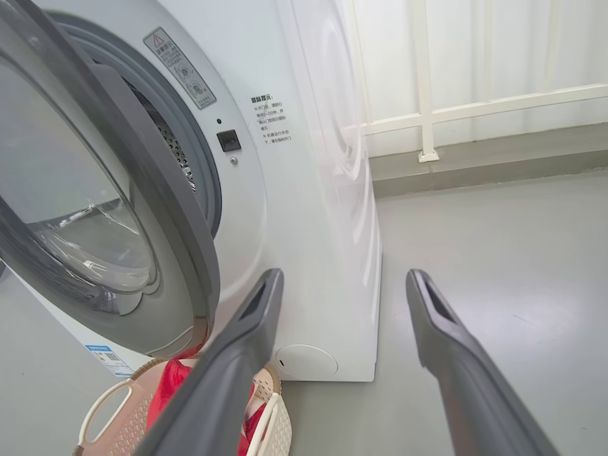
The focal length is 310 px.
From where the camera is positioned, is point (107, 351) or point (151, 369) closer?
point (151, 369)

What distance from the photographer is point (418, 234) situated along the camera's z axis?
34.61 inches

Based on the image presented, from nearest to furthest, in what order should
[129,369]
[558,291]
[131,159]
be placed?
1. [131,159]
2. [558,291]
3. [129,369]

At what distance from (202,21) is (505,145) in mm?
1111

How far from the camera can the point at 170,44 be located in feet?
1.006

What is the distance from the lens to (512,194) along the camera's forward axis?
0.894 metres

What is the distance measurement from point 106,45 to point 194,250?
230 mm

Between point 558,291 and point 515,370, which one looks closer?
point 515,370

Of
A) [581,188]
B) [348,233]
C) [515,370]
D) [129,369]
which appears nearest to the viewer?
[348,233]

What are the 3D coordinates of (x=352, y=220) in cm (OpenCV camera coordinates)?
(7.3, -1.1, 46.8)

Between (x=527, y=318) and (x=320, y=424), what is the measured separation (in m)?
0.428

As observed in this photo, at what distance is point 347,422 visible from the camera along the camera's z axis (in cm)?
50.1

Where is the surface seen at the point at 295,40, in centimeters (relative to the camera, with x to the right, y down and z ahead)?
(-0.8, -17.5, 28.9)

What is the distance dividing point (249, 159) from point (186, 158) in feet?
0.248

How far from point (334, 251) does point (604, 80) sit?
1187 millimetres

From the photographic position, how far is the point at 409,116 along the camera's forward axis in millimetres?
1037

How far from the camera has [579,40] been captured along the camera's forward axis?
2.826ft

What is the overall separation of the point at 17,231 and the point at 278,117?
1.461 ft

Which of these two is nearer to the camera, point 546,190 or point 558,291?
point 558,291

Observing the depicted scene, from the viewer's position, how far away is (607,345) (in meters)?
0.466

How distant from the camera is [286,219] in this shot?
370 millimetres

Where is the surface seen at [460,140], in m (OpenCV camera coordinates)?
(0.605, -0.340, 1.158)

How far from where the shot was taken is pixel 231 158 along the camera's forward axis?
0.359m
